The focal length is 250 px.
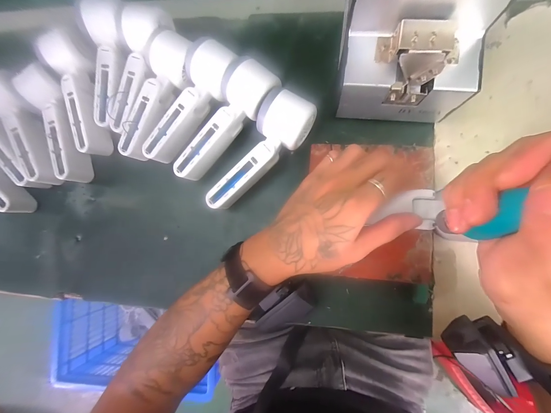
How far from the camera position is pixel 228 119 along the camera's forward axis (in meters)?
0.299

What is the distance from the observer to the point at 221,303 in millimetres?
248

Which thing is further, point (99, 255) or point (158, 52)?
point (99, 255)

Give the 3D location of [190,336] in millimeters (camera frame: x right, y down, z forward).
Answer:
(-87, 133, 256)

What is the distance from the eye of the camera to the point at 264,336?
400 millimetres

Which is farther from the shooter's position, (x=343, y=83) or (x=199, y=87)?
(x=199, y=87)

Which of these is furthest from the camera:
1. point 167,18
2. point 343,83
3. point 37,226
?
point 37,226

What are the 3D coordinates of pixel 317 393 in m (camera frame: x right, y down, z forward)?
(0.065, 0.287, 0.381)

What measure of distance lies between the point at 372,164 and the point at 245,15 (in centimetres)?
28.2

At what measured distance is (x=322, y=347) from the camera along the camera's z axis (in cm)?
42.6

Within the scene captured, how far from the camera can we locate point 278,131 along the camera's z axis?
0.287m

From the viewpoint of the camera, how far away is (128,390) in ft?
0.840

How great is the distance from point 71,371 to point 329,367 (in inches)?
29.77

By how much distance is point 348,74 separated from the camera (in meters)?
0.245

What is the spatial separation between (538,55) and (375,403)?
0.502m

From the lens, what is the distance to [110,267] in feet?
1.165

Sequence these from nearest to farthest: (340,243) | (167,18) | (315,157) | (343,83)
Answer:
(340,243) → (343,83) → (315,157) → (167,18)

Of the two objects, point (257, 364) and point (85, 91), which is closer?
point (85, 91)

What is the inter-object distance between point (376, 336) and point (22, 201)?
571 mm

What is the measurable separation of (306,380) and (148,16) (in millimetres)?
554

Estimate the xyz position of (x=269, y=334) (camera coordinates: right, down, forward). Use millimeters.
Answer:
(-10, 205, 400)

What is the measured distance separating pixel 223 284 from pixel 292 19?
351 millimetres

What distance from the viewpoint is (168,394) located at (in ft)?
0.875
